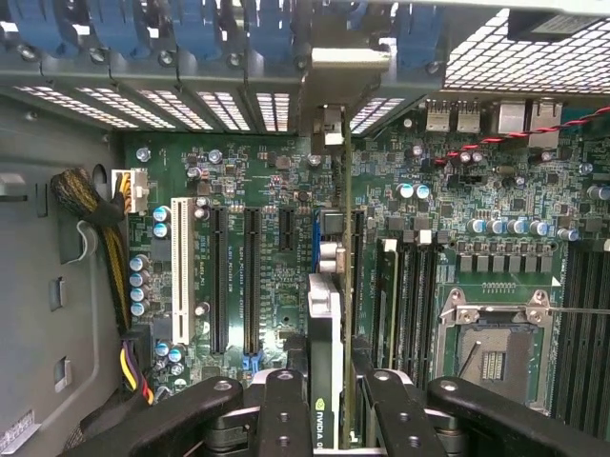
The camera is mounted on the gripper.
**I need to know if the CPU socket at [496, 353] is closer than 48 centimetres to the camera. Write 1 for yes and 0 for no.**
1

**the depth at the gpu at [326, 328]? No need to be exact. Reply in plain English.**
Close to 13 centimetres.

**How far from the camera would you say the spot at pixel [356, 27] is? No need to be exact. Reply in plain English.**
About 11 centimetres.

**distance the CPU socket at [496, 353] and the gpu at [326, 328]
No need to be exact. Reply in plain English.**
About 17 centimetres apart.

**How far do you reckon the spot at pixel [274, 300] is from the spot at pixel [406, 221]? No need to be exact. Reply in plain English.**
It's about 10 centimetres.

